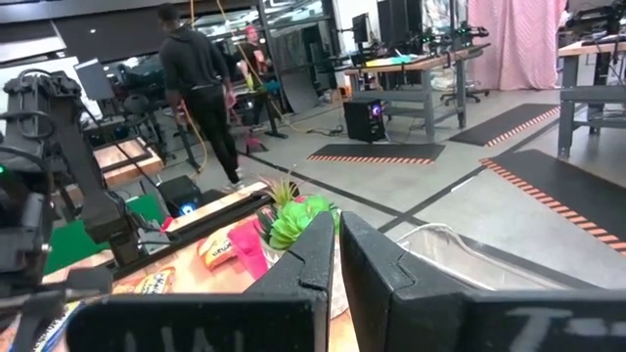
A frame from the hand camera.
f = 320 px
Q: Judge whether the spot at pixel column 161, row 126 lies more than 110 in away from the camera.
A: Yes.
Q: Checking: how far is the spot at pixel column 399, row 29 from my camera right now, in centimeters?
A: 367.2 cm.
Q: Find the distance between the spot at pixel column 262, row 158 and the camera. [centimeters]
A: 424.8 cm.
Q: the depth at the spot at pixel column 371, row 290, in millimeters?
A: 72 mm.
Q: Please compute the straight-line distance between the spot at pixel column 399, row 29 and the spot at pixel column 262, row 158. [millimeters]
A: 2299 mm.
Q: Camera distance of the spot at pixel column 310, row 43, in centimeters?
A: 518.4 cm.
